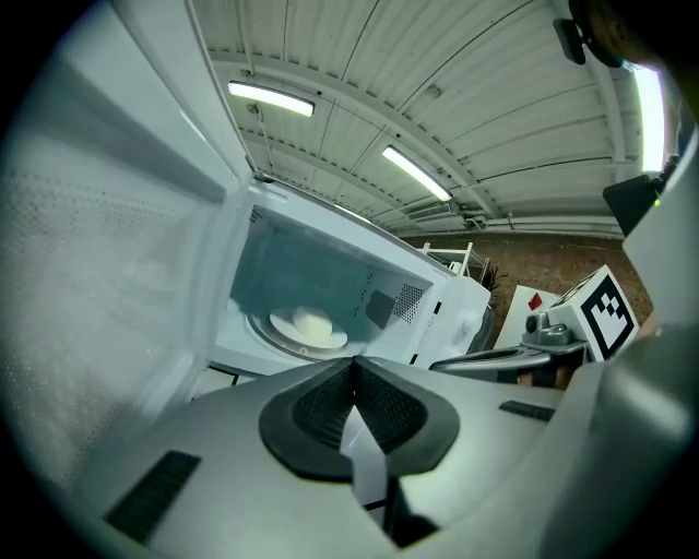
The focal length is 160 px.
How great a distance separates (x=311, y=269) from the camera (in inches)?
17.23

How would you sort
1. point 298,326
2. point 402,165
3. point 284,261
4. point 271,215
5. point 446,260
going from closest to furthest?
point 271,215 < point 298,326 < point 284,261 < point 402,165 < point 446,260

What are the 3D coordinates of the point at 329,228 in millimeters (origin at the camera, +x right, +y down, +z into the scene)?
(-24, -57, 185)

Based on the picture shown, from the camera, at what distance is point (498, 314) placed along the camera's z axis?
1.881 m

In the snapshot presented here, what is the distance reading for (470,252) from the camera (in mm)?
2184

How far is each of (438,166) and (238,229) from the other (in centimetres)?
288.0

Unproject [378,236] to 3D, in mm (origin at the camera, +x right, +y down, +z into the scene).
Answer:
(36, -54, 205)

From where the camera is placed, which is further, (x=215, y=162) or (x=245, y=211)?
(x=245, y=211)

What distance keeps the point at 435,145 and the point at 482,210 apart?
1.484 m

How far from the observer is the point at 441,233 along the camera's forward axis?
11.527ft

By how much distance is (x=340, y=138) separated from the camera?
2207 mm

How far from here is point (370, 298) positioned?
42.3cm

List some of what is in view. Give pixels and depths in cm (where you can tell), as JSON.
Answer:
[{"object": "open door", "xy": [120, 274]}, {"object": "dish", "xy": [308, 325], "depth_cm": 27.0}]

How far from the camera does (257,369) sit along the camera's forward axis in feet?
0.614

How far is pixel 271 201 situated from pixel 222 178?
0.254 feet

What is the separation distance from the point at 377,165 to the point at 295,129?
158.8 centimetres

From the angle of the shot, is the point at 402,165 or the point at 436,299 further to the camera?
the point at 402,165

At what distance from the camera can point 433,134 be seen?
1.536m
